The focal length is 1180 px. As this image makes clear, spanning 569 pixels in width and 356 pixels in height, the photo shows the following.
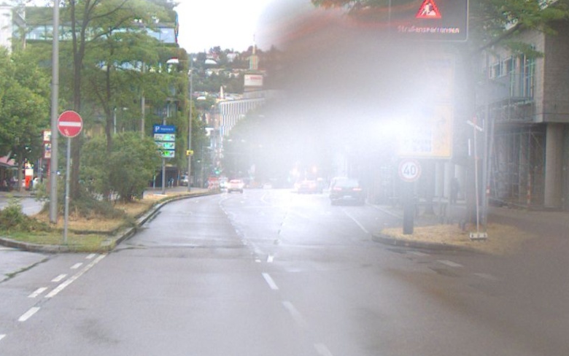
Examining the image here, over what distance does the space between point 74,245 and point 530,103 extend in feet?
123

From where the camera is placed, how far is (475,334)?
1270 centimetres

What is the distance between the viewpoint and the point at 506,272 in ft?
71.0

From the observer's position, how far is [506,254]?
86.1ft

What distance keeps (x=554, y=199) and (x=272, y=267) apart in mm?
37725

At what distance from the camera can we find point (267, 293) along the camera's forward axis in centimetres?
1701

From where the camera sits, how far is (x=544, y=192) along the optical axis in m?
60.5

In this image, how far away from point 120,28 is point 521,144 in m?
26.0

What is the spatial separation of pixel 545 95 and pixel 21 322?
153 feet

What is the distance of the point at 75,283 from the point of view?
60.0 feet

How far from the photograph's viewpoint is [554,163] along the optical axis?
188 feet

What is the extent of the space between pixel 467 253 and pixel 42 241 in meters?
9.76

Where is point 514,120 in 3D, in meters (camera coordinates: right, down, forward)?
(11.28, -2.71, 58.44)

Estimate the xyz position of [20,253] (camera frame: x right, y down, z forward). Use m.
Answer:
(-5.71, 1.57, 25.30)

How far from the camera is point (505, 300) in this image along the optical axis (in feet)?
54.5

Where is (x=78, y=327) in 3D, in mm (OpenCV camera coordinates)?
(-2293, 1583, 13006)

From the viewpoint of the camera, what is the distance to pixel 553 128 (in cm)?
5728
